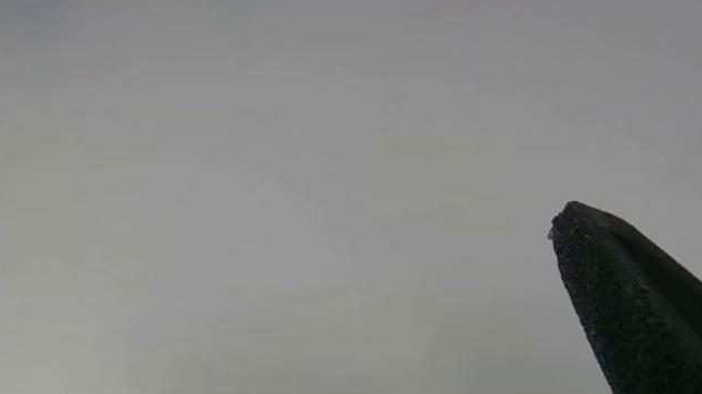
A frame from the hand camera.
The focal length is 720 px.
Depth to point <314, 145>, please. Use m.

Approximately 0.351 metres.

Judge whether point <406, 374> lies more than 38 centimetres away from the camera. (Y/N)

N.

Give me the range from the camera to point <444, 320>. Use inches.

Approximately 10.9 inches.

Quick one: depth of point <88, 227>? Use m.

Approximately 0.302 metres.

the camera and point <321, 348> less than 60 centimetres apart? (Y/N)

Y.

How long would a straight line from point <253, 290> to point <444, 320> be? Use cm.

Approximately 7.3 centimetres.

